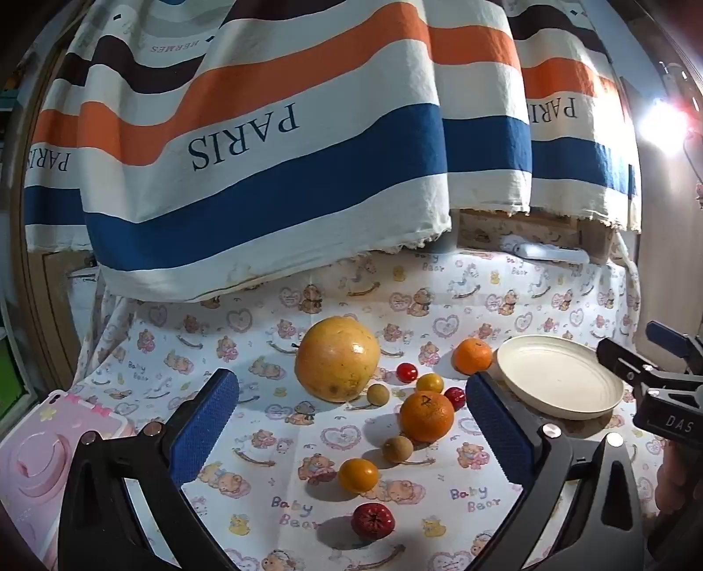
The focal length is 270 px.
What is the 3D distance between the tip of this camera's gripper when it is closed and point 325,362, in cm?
10.5

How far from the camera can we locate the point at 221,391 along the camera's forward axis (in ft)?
0.294

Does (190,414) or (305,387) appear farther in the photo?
(305,387)

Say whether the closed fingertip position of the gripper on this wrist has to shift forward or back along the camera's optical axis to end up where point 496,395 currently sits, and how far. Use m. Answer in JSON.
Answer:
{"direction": "back", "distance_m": 0.049}

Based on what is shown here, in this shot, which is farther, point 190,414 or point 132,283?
point 132,283

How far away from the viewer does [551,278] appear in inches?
12.48

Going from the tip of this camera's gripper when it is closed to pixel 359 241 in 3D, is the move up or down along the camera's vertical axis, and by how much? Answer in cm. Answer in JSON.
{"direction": "up", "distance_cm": 7.9}

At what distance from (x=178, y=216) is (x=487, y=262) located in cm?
36.8

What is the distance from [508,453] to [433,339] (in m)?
0.278

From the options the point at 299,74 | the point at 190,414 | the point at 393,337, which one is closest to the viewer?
the point at 190,414

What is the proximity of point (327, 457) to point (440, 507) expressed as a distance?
101mm

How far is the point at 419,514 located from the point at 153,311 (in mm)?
390

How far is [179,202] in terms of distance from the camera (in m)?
0.231

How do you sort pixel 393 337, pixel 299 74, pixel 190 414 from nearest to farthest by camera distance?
pixel 190 414 < pixel 299 74 < pixel 393 337

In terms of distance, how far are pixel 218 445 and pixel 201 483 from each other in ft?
0.156

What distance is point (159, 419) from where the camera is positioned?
0.217m

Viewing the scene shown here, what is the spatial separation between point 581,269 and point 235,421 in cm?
52.5

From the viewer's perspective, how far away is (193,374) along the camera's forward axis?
0.303m

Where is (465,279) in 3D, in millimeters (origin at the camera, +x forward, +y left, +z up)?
(314, -144, 18)

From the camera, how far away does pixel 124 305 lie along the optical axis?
0.292 meters

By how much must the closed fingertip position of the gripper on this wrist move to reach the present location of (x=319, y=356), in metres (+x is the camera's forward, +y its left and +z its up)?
(0.102, 0.027, -0.021)

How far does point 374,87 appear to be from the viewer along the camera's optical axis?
0.618ft

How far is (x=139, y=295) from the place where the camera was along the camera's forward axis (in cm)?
22.3

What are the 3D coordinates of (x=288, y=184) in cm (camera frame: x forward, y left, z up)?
(23.4, 5.8, 10.2)

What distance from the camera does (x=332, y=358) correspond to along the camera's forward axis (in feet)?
0.758

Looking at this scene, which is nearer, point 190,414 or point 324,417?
point 190,414

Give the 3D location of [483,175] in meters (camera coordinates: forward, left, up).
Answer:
(0.248, -0.146, 0.128)
